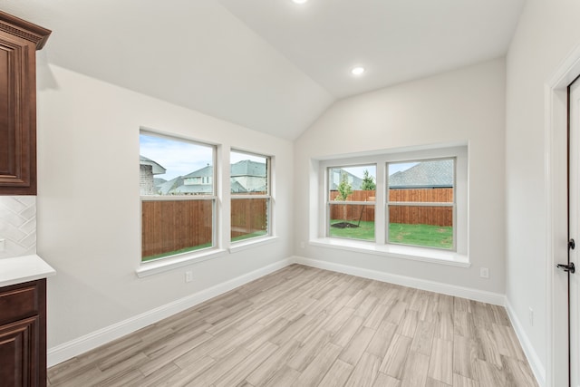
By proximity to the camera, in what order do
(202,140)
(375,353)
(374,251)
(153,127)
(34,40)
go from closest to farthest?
1. (34,40)
2. (375,353)
3. (153,127)
4. (202,140)
5. (374,251)

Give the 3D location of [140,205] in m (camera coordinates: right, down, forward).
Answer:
(-1.55, 0.12, 2.51)

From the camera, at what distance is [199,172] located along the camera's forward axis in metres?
3.21

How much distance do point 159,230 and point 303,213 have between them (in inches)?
100

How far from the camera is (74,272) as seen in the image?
6.69 feet

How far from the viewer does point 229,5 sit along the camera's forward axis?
83.7 inches

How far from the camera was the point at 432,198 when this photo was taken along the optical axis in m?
3.79

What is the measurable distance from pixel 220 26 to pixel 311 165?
2711mm

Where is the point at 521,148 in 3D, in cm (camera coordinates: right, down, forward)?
(211, -41, 221)

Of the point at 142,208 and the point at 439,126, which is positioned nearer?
the point at 142,208

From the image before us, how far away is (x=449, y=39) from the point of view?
2564mm

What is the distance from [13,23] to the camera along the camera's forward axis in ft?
4.80

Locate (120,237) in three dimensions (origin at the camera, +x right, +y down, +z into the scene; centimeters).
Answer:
(-163, 42, 234)

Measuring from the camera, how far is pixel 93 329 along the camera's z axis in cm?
214

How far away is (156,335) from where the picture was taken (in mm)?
2320

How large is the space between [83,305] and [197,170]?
1.76 meters

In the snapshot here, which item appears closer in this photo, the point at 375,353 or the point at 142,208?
the point at 375,353

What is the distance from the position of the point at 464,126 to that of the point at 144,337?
4.34m

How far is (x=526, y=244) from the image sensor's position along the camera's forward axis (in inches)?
82.3

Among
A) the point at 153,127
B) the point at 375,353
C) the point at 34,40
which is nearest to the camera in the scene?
the point at 34,40

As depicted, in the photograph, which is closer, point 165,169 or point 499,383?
point 499,383

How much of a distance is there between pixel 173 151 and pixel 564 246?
139 inches

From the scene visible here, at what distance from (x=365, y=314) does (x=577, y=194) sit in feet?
6.86
